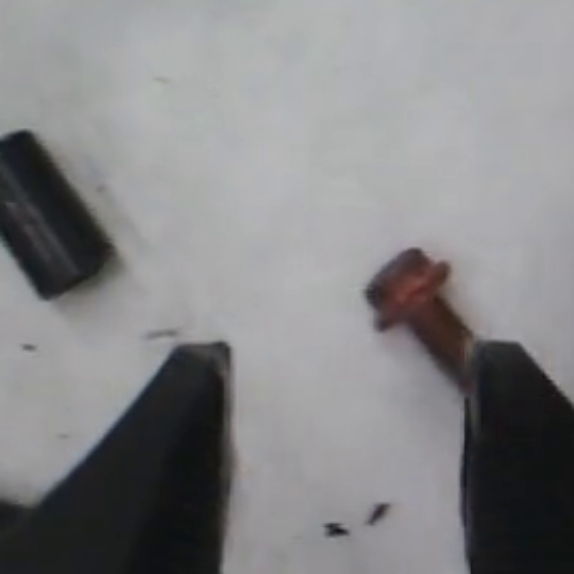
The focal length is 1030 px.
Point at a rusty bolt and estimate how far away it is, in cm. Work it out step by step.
Pixel: (404, 292)
Edges: (378, 273), (473, 335)
Span in the image = √((473 - 378)² + (335 - 273)²) = 113 px
True span ≈ 2.5 cm
Depth = focal length · true span / span in the image = 1030 · 2.5 / 113 = 22.8 cm
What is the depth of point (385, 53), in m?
0.23
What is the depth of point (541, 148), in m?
0.23
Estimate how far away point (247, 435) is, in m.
0.23
